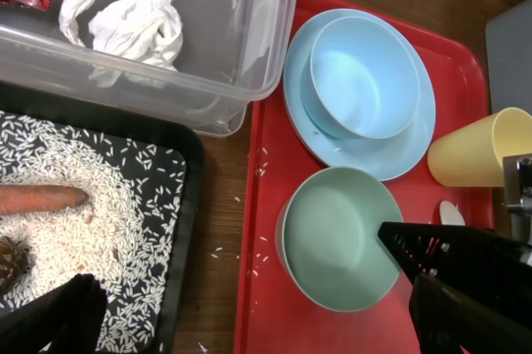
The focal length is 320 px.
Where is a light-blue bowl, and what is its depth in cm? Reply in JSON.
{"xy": [361, 79], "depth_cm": 34.8}
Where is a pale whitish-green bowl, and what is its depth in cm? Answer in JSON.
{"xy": [339, 264], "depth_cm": 30.6}
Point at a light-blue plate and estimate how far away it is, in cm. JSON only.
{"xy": [382, 156], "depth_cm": 33.9}
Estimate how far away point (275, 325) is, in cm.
28.1
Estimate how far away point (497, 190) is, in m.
0.40
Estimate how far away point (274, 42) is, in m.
0.21
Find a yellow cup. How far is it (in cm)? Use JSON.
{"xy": [466, 153], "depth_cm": 31.1}
